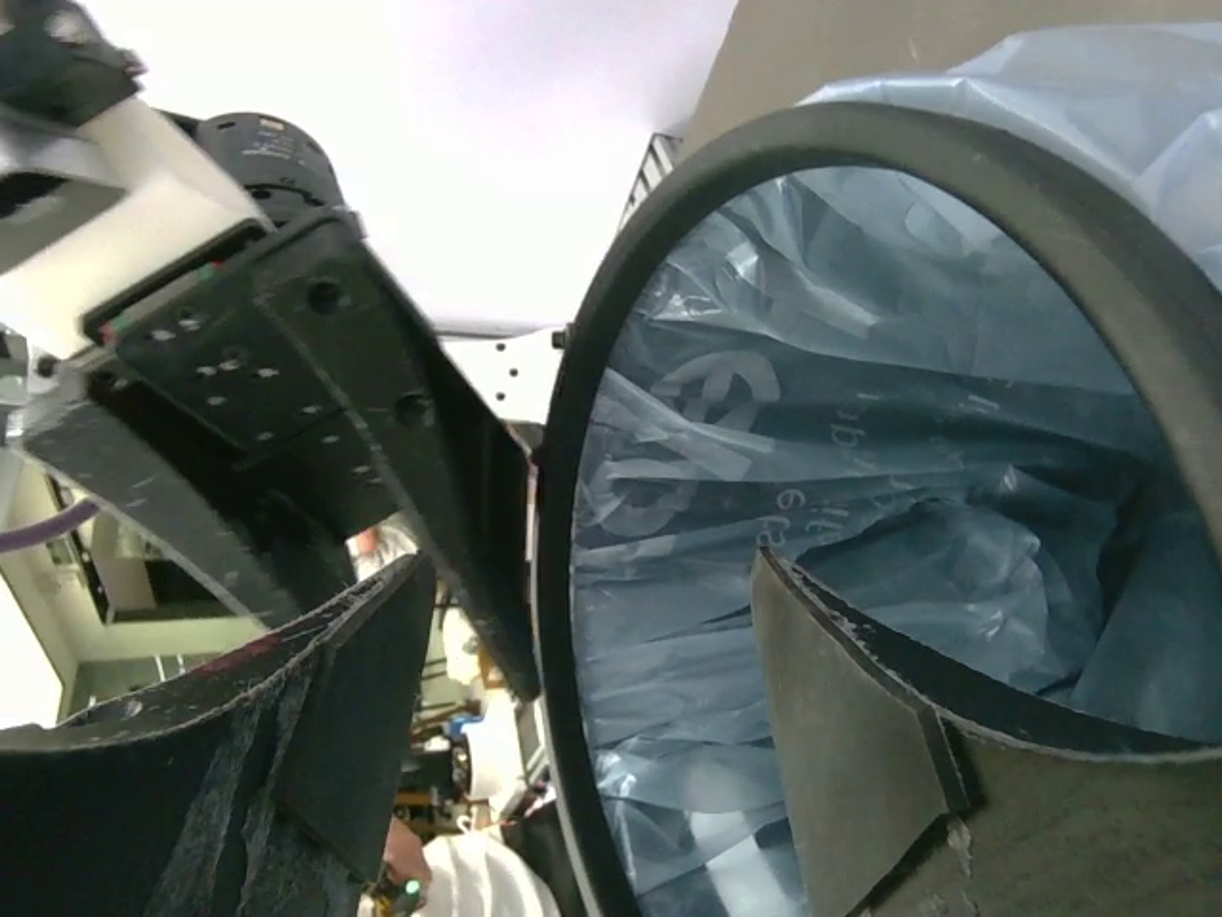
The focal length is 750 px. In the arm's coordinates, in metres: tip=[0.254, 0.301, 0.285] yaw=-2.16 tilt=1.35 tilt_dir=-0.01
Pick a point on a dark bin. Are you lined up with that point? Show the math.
Dark bin: pixel (905, 478)
Spot straight below the gripper: (1170, 555)
Offset right in the picture: about -0.036 m
Offset up in the picture: about 0.023 m
Picture right, in the arm's axes = (cos(yaw), sin(yaw)) = (cos(-2.16), sin(-2.16)) = (-0.556, -0.831)
Picture up, in the arm's axes = (-sin(yaw), cos(yaw)) = (0.831, -0.556)
Move = offset right * picture right + offset up * picture up = -0.036 * (-0.556, -0.831) + 0.023 * (0.831, -0.556) = (0.039, 0.017) m
Goal = tip + move = (0.254, 0.301) + (0.039, 0.017) = (0.293, 0.318) m
Length of the move = sqrt(0.039^2 + 0.017^2) = 0.043 m
Lined up (within 0.02 m)? 0.043 >= 0.02, so no
